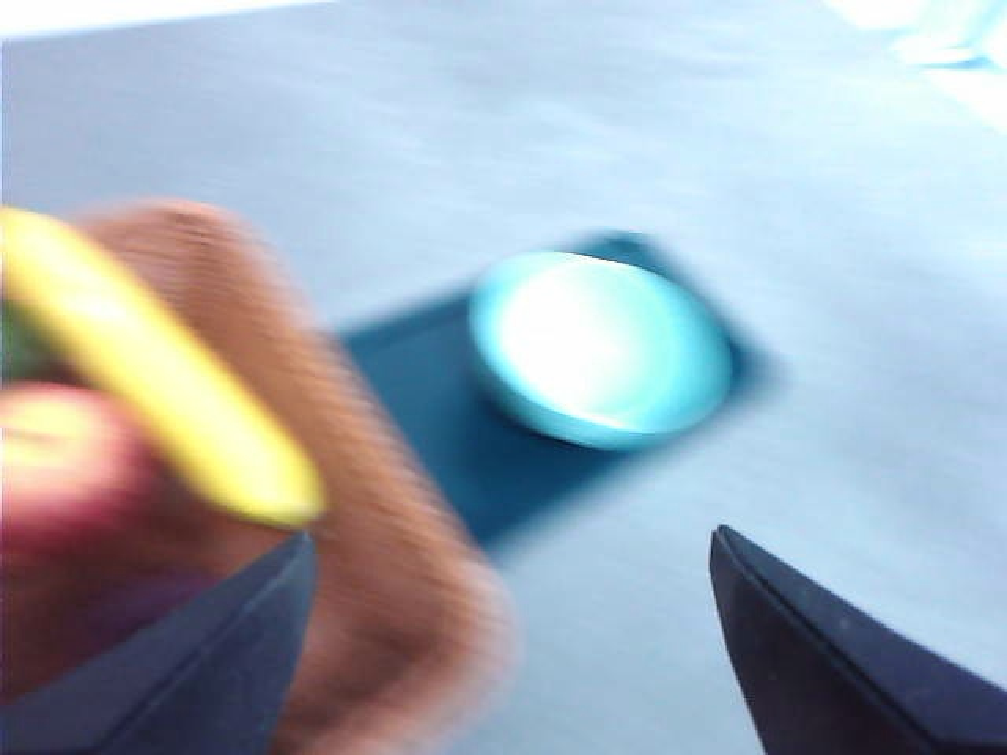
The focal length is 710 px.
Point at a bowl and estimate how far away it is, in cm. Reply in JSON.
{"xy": [604, 351], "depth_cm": 43.0}
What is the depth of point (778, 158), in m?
0.68
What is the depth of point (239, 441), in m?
0.31
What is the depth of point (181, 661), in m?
0.08
